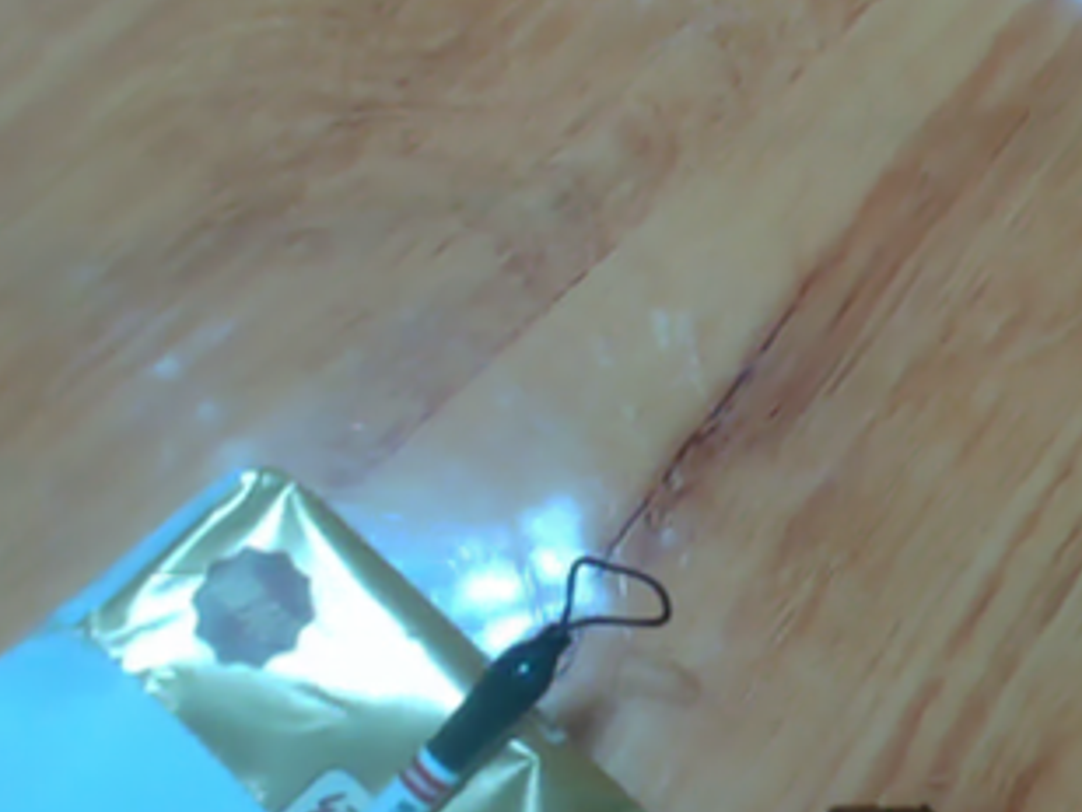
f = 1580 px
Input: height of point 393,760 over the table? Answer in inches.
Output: ~2.1 inches
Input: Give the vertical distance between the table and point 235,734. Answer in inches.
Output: ~2.0 inches
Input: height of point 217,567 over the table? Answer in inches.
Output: ~2.1 inches
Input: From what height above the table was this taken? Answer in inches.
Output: ~12.2 inches
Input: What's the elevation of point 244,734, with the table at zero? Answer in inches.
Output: ~2.0 inches
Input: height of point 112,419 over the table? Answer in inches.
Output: ~0.0 inches
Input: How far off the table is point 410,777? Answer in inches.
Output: ~2.4 inches
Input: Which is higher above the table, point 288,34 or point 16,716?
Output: point 16,716
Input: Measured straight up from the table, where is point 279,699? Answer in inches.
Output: ~2.1 inches
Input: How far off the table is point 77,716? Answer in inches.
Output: ~2.0 inches
